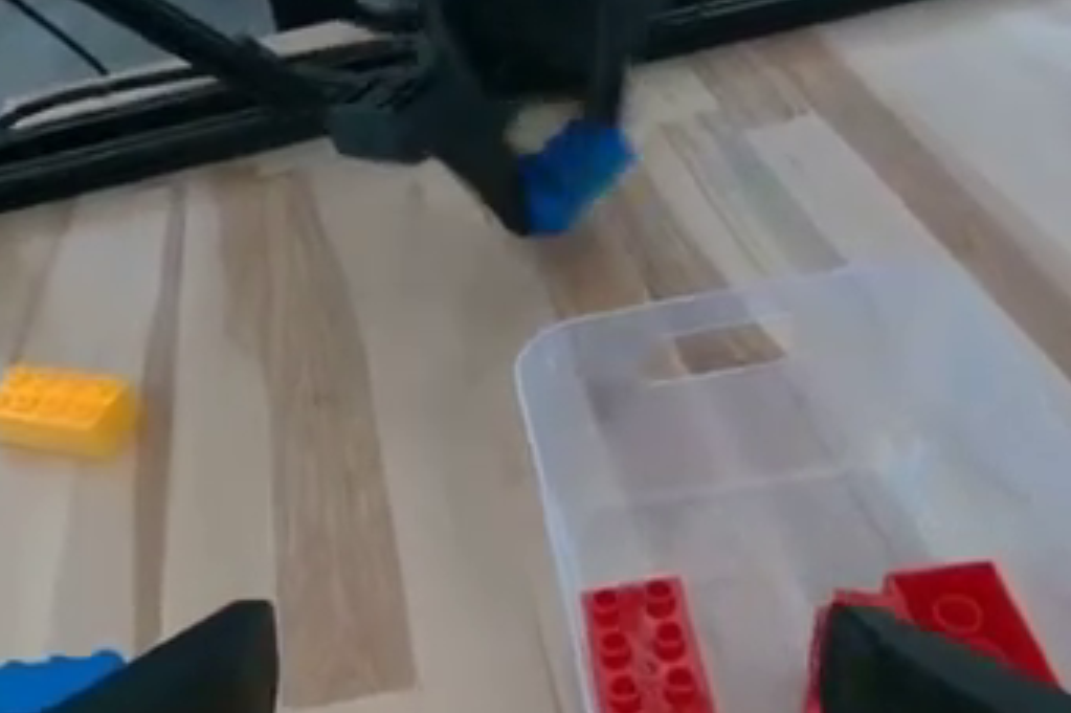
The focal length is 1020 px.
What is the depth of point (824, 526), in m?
0.353
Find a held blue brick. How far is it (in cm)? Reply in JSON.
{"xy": [573, 171], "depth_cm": 46.6}
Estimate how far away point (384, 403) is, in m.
0.436
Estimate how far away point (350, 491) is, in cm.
40.2
